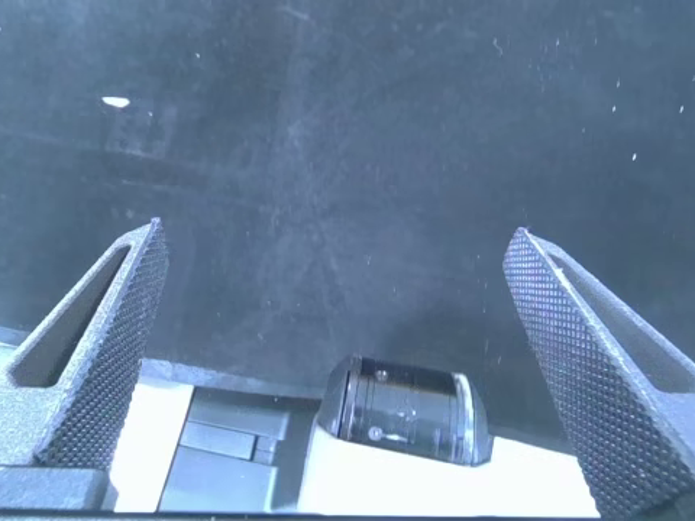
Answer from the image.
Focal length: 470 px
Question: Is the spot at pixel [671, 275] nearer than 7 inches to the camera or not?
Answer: No.

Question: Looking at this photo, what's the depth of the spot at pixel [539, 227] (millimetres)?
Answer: 336 millimetres.

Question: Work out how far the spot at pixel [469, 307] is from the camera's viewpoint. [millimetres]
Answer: 334 millimetres.

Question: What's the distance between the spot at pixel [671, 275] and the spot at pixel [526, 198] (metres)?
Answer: 0.104 metres.

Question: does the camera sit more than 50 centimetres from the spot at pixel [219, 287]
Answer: No.

